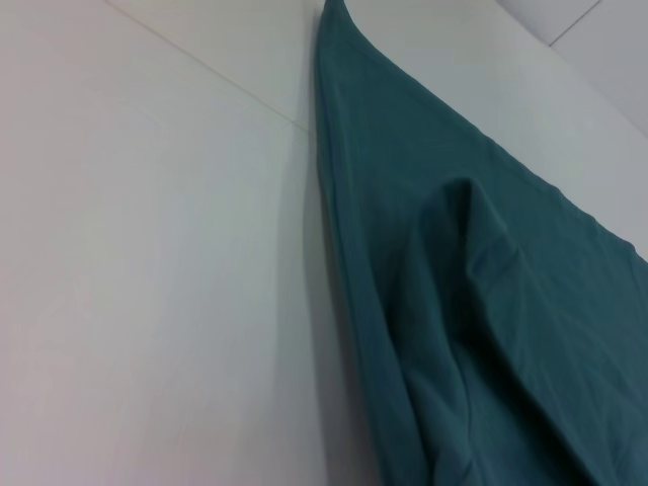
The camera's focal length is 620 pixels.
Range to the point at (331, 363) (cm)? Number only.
25.9
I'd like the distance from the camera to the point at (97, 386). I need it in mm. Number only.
189
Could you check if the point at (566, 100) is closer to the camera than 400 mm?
No
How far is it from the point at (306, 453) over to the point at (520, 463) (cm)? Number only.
12.8
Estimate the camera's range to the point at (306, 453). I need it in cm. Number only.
22.5
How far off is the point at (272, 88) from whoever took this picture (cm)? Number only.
35.4
